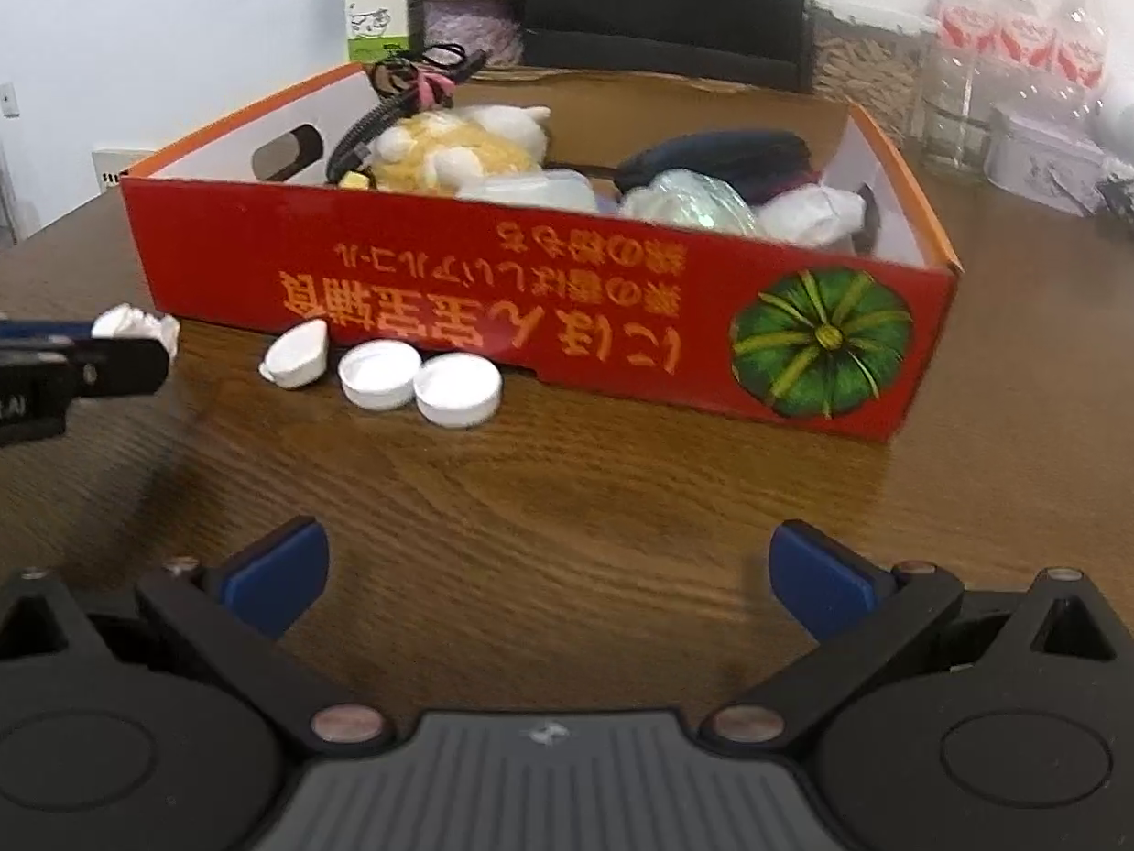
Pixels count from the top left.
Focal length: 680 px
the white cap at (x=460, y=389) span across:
1.2 inches
